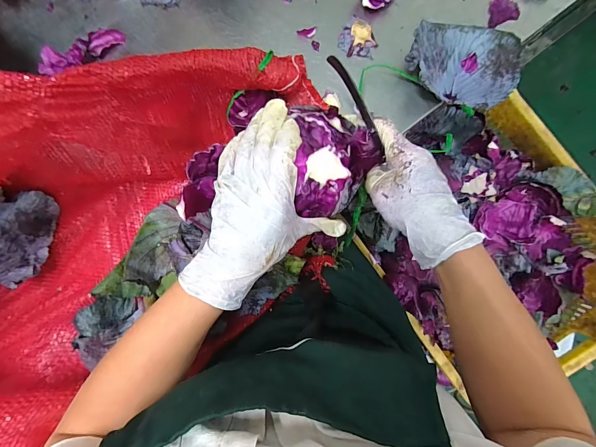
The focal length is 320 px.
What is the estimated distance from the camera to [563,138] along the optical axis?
1237 millimetres

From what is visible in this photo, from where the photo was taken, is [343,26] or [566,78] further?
[566,78]

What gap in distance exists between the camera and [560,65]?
1.191m

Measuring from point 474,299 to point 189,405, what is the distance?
9.82 inches

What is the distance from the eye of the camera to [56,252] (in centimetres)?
40.7

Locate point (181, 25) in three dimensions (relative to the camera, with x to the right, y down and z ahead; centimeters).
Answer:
(-16.1, -27.2, 44.2)

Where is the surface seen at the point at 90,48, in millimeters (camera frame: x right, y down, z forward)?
(-279, -235, 434)

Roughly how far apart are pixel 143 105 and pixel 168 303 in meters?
0.198

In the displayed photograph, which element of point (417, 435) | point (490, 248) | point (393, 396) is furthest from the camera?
point (490, 248)

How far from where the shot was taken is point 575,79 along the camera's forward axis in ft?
3.828

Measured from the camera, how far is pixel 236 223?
288 mm

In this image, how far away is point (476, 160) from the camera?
23.27 inches

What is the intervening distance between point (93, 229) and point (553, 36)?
51.34 inches

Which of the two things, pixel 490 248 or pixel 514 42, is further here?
pixel 490 248

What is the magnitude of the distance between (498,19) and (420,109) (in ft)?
0.491

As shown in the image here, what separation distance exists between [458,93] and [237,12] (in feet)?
1.018

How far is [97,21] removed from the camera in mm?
454

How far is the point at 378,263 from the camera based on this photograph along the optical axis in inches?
24.49

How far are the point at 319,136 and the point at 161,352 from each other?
0.240 meters

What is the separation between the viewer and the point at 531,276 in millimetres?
608

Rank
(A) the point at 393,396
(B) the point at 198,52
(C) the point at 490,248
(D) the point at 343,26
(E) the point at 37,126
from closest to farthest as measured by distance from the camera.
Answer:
(A) the point at 393,396
(E) the point at 37,126
(B) the point at 198,52
(D) the point at 343,26
(C) the point at 490,248

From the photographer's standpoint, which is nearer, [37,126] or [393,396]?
[393,396]

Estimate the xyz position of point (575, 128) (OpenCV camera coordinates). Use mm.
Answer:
(1037, -357, 1204)
